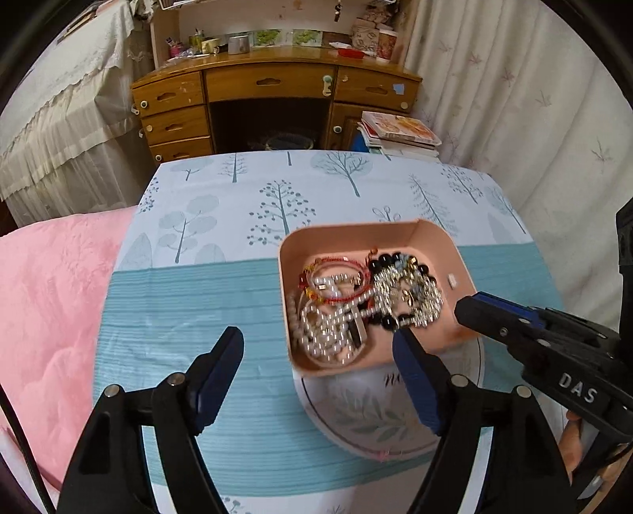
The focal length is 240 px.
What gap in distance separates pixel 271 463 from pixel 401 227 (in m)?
0.254

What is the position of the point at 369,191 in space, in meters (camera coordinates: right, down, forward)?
(0.075, -0.108, 0.323)

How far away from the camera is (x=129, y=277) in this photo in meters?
0.223

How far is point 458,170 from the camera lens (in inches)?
15.59

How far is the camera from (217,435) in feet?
0.515

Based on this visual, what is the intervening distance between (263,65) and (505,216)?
885mm

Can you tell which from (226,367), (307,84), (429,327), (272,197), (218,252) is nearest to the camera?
(226,367)

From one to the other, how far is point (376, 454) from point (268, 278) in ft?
0.642

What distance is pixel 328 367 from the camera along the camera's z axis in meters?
0.189

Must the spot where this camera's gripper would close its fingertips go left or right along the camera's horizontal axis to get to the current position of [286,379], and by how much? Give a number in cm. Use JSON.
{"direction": "left", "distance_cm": 2.4}

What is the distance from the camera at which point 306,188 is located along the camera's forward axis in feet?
1.029

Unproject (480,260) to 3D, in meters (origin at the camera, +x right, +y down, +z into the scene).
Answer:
(0.226, -0.011, 0.278)

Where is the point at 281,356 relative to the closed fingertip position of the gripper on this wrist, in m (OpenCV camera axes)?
(-0.029, 0.042, 0.070)

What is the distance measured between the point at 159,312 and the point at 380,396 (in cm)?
22.7

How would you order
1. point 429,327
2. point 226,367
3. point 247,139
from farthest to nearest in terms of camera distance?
point 247,139 > point 429,327 > point 226,367

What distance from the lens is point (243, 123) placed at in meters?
1.097

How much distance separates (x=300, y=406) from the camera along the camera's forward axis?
0.588ft

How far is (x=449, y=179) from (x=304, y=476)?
1.546ft

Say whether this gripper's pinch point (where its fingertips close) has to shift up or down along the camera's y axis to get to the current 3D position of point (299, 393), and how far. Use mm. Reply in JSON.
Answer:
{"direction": "down", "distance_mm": 70}

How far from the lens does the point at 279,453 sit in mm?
155

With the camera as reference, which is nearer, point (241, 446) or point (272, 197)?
point (241, 446)

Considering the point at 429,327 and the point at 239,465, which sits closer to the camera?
the point at 239,465

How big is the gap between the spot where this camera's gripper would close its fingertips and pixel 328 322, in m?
0.077

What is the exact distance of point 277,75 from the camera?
68.0cm

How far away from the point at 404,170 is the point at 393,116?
56.5cm

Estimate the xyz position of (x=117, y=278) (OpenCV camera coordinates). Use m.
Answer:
(-0.237, 0.011, 0.221)

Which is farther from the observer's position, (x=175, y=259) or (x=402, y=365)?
(x=175, y=259)
